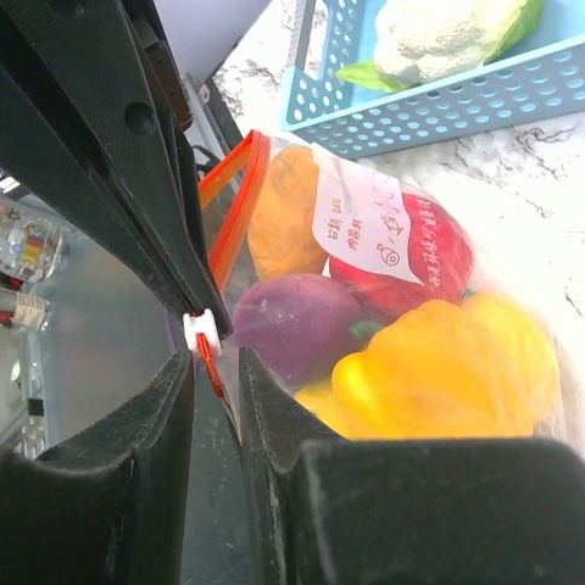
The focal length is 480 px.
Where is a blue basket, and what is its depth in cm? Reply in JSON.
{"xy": [563, 70], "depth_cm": 27.7}
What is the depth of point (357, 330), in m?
0.237
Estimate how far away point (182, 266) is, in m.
0.151
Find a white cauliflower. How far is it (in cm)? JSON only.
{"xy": [430, 42], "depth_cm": 33.5}
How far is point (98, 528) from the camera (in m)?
0.057
